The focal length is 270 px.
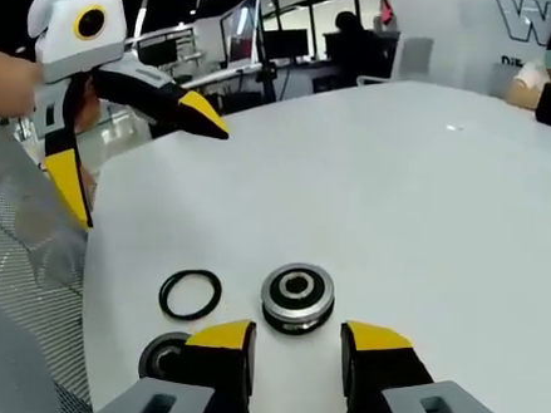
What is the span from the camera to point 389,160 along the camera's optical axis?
31.6cm

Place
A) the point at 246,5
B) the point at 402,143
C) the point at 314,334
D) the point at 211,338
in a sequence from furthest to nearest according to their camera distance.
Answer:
the point at 246,5
the point at 402,143
the point at 314,334
the point at 211,338

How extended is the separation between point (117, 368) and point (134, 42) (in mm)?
5129

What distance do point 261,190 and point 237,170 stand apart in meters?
0.074

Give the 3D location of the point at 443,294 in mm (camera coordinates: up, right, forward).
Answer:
(-59, 107, 141)

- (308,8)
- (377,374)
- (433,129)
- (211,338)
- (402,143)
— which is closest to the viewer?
(377,374)

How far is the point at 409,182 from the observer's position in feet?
0.866

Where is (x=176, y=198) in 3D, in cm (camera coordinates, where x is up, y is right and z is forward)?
(0.8, -11.9, 30.3)

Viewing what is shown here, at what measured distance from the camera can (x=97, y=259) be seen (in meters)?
0.220

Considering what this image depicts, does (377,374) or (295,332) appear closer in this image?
(377,374)

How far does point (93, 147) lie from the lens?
10.125ft

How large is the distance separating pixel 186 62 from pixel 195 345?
4523mm

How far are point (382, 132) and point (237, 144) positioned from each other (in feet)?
0.810

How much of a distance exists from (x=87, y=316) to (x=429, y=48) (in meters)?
2.153

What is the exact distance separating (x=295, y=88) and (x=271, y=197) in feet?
6.289

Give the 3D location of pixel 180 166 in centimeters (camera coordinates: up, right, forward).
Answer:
(6.1, -15.0, 39.4)

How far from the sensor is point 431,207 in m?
0.219

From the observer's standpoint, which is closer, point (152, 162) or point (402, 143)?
point (402, 143)

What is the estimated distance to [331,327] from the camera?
0.465 ft

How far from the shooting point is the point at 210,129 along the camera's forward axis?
19.6cm

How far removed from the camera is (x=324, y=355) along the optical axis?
0.414ft

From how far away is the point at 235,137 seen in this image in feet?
1.582

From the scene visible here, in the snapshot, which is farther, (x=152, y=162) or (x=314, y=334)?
(x=152, y=162)
